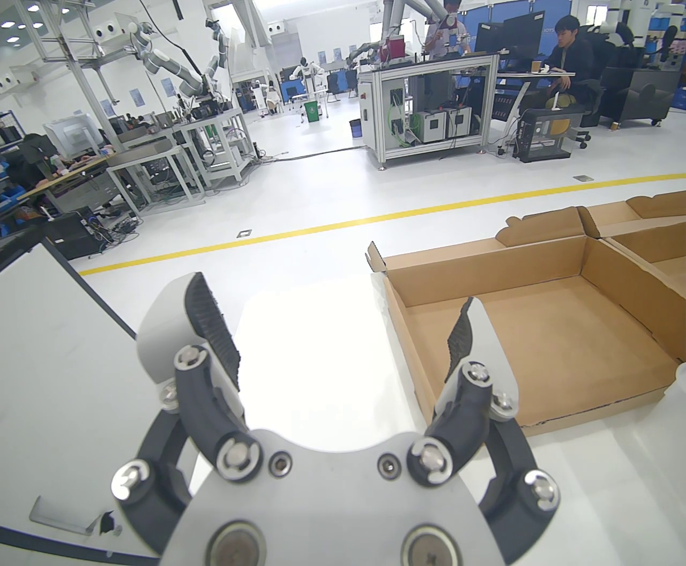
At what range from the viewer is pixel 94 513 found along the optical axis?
1.281 ft

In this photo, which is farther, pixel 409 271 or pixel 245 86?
pixel 245 86

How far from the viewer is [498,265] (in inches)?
14.93

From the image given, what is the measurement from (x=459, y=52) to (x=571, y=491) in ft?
12.173

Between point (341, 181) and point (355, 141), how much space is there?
1.642m

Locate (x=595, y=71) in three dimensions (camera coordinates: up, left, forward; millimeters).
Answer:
(2165, -2631, 2233)

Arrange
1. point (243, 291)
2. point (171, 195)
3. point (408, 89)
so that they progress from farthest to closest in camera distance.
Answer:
point (171, 195)
point (408, 89)
point (243, 291)

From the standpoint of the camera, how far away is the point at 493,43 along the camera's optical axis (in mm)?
2401

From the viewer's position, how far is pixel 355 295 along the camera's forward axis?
0.445 meters

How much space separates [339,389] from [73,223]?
351.8cm

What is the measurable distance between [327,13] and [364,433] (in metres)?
7.612

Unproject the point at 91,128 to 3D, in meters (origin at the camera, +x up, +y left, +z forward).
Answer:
(2.062, 3.190, 3.093)

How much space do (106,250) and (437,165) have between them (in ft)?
11.968

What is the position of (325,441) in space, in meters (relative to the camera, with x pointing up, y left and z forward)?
(-0.172, 0.010, 0.280)

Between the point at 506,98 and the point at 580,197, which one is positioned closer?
the point at 580,197

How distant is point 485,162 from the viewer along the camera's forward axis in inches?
101.49

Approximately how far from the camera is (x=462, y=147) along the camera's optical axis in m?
3.015

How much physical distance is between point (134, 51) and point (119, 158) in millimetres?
1299

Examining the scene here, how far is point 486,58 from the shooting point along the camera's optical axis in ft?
7.612

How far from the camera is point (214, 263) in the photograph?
2.005 metres

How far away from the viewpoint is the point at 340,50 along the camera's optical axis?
5.495 metres

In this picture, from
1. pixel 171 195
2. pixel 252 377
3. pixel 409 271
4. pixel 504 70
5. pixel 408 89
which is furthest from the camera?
pixel 171 195

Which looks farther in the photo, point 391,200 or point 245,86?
point 245,86
